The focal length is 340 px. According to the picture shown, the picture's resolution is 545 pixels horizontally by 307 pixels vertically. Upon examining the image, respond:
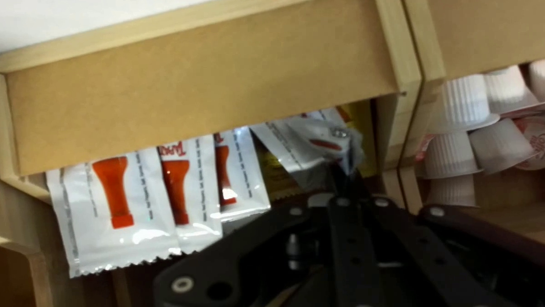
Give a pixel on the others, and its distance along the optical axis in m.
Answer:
[195, 194], 0.140 m

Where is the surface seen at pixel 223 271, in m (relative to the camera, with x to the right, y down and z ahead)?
(-0.013, 0.032, 0.091)

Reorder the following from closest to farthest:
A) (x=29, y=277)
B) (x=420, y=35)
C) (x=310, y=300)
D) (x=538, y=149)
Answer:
(x=310, y=300) < (x=420, y=35) < (x=538, y=149) < (x=29, y=277)

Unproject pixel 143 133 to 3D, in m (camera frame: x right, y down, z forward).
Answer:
(-0.049, -0.008, 0.129)

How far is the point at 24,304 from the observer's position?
9.67 inches

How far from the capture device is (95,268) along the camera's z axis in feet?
0.451

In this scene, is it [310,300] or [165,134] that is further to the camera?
[165,134]

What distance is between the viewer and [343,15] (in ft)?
0.411

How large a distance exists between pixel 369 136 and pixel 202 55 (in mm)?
86

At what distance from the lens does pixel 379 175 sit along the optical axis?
176 mm

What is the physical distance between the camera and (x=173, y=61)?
13.0 cm

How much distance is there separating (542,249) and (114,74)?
0.513ft

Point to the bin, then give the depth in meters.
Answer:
(203, 80), 0.128 meters

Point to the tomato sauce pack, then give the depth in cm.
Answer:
[325,143], 14.9 cm

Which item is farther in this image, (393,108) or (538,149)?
(538,149)

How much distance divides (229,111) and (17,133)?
0.277 ft

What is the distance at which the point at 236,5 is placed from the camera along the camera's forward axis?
12.6 centimetres

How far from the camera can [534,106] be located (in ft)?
0.555

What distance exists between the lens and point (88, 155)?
0.429 ft

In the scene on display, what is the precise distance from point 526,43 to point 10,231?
20.7 cm
